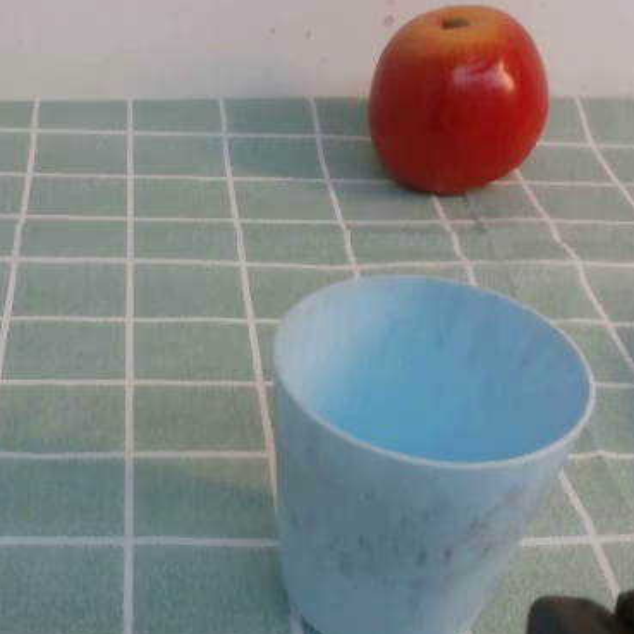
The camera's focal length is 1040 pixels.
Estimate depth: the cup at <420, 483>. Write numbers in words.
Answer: twenty-four centimetres
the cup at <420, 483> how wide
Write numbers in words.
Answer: seven centimetres
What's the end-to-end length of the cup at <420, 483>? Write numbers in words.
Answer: eleven centimetres
